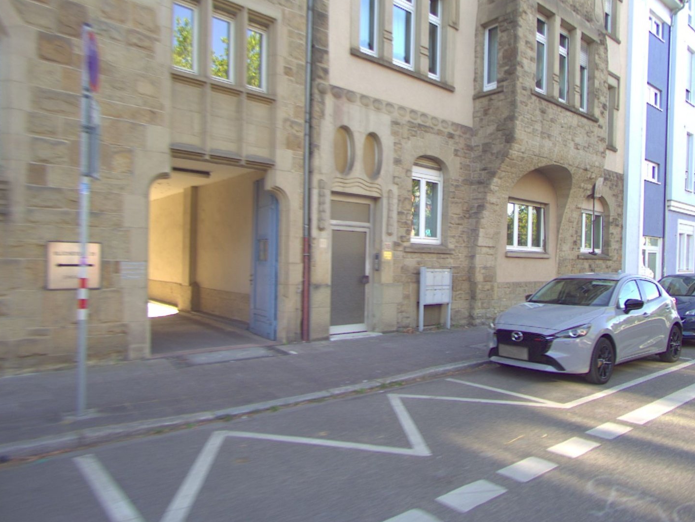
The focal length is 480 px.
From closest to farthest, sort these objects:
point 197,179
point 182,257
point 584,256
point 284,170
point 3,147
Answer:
point 3,147
point 284,170
point 197,179
point 182,257
point 584,256

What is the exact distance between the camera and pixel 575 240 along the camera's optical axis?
1423cm

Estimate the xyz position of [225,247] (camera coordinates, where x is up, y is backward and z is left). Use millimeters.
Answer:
(303, -11166, 2784)

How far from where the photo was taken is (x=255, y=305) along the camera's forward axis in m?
9.49

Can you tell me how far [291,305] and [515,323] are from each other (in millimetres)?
3829

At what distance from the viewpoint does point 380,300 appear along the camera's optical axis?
9.87m

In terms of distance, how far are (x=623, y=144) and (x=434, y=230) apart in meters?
9.59

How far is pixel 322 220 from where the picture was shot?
8.85 meters

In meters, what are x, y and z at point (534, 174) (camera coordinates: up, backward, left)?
(2.22, -12.74, -5.00)

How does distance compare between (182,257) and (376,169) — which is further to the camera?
(182,257)

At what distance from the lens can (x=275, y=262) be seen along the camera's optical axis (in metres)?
8.78

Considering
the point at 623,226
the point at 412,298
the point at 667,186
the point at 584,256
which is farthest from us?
the point at 667,186

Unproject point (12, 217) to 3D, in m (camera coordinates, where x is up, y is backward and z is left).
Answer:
(0.52, -6.16, 4.13)

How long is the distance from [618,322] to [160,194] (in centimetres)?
1258

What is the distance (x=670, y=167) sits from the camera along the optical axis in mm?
18427

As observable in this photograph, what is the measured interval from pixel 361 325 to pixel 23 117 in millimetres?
6353

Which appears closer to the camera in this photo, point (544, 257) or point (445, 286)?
point (445, 286)

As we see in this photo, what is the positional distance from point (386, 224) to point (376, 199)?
21.9 inches

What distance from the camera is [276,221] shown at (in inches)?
345

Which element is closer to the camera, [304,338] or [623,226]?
[304,338]

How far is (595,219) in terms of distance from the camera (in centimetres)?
1534

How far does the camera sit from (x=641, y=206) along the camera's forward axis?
17040 mm

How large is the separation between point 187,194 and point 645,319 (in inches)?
416
